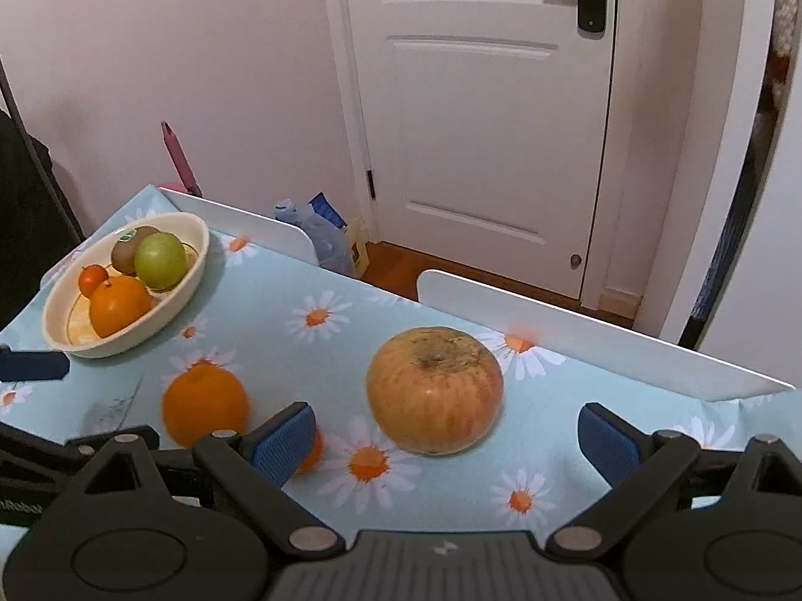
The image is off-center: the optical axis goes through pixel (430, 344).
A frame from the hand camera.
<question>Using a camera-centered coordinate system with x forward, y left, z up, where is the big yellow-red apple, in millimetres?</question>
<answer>215, 4, -43</answer>
